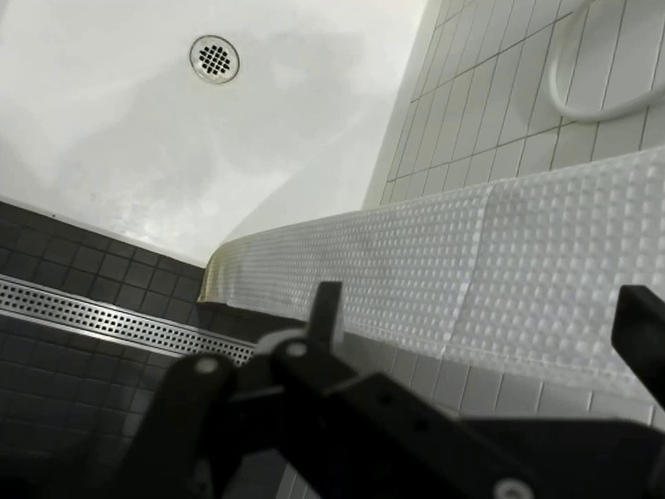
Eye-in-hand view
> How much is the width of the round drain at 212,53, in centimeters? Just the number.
11.5
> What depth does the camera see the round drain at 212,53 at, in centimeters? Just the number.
125.5
